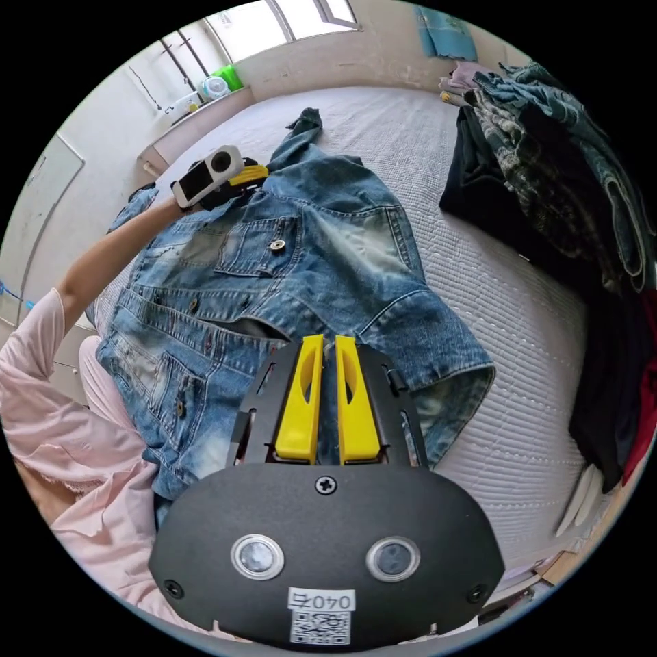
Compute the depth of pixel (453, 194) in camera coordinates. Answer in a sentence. It's about 8 inches away.
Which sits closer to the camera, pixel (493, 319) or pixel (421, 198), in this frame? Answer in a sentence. That's pixel (493, 319).
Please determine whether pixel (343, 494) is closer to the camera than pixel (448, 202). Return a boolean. True
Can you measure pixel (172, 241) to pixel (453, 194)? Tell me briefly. About 21 inches apart.
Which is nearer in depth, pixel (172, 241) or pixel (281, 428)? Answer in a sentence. Pixel (281, 428) sits closer.
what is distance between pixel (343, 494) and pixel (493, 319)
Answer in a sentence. I get 10 inches.
